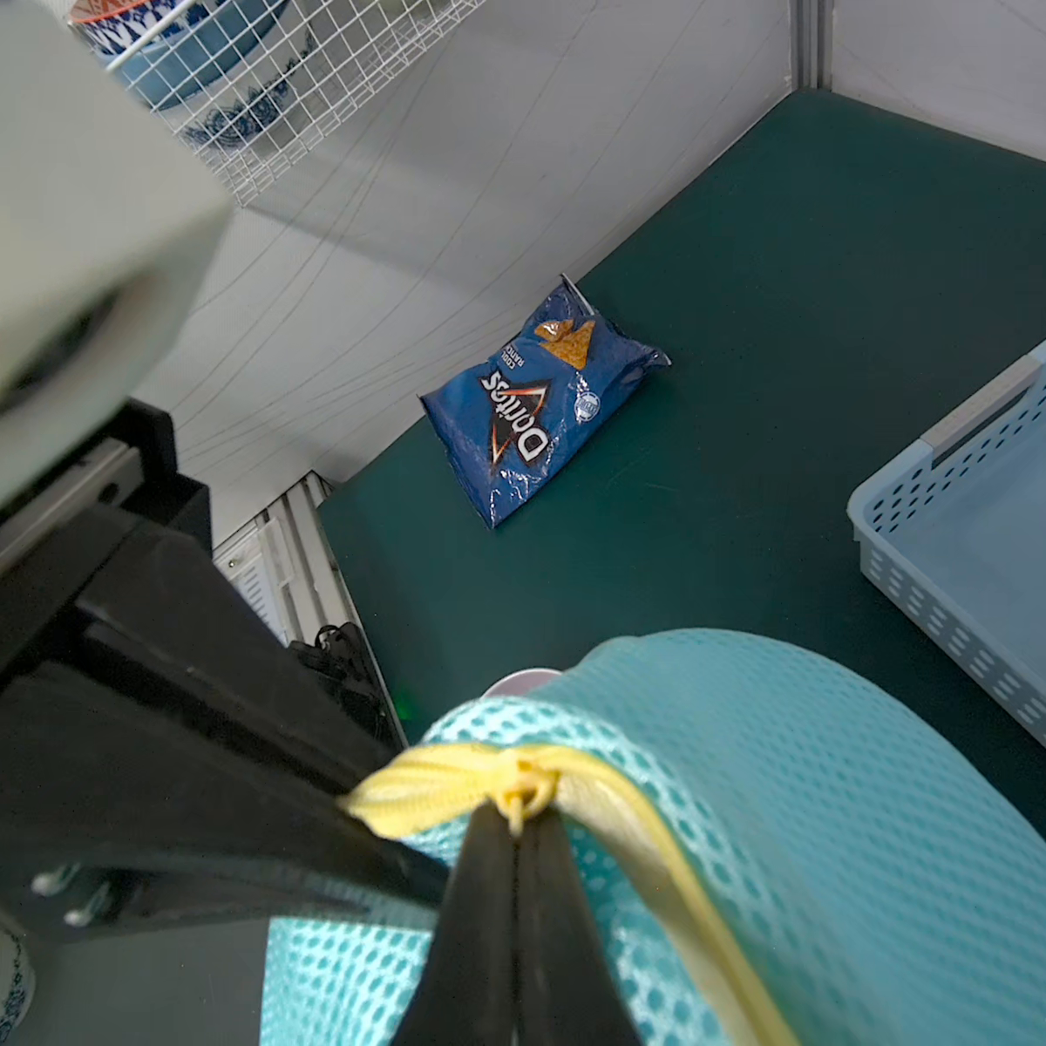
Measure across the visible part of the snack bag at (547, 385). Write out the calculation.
Real span: about 19.9 cm
Opposite edges: (453, 466), (615, 328)
Apparent span = sqrt((615 - 453)^2 + (466 - 328)^2) = 213 px
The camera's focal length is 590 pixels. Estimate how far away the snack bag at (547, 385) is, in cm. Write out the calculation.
Depth = focal length * real span / apparent span = 590 * 19.9 / 213 = 55.1 cm
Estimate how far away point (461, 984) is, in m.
0.061
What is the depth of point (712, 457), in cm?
51.7
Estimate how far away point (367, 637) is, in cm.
57.4
